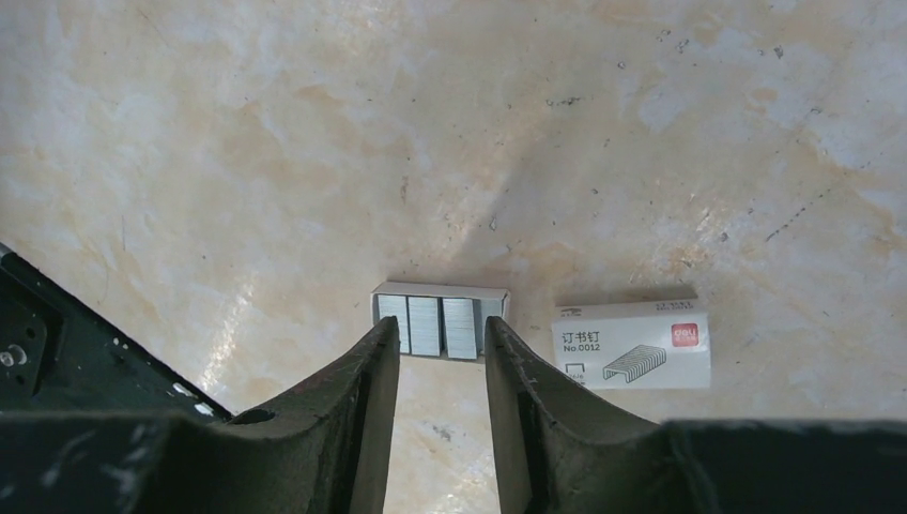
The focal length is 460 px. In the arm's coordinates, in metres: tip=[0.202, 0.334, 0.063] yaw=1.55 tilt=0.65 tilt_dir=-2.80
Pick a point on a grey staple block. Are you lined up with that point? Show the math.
Grey staple block: pixel (424, 305)
Going straight down, the gripper lands at: (473, 279)
Offset right in the picture ≈ -0.018 m
Offset up in the picture ≈ -0.009 m
Picture right, in the arm's axes = (cos(yaw), sin(yaw)) = (cos(1.55), sin(1.55)) = (0.021, 1.000)
Picture up, in the arm's axes = (-sin(yaw), cos(yaw)) = (-1.000, 0.021)
Move = offset right × picture right + offset up × picture up = -0.018 × (0.021, 1.000) + (-0.009) × (-1.000, 0.021) = (0.009, -0.018) m
Target = tip + move = (0.202, 0.334) + (0.009, -0.018) = (0.211, 0.316) m
Length of the move = √(0.009² + (-0.018)²) = 0.02012 m
Lined up (within 0.02 m)? 0.02012 ≥ 0.02, so no
